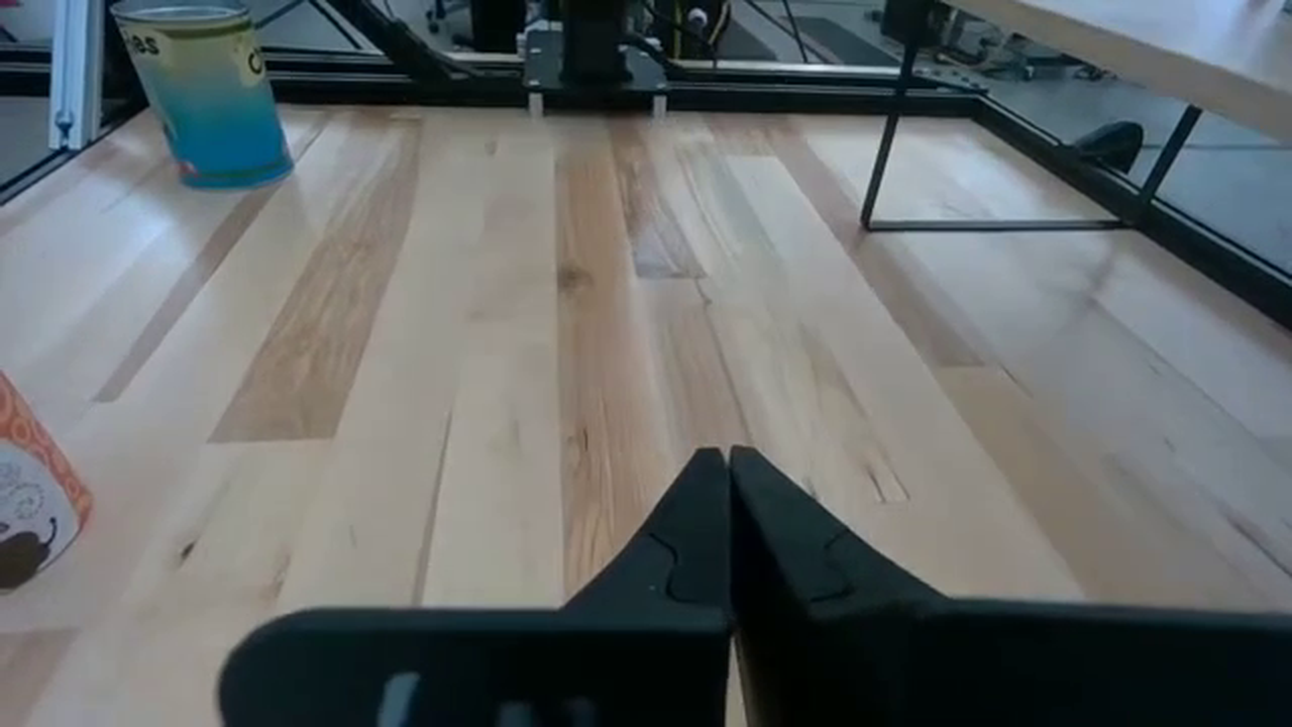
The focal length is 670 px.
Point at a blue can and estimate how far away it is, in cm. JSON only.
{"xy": [202, 91], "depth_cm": 37.2}
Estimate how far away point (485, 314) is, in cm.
32.4
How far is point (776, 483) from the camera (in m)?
0.091
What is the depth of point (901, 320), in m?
0.339
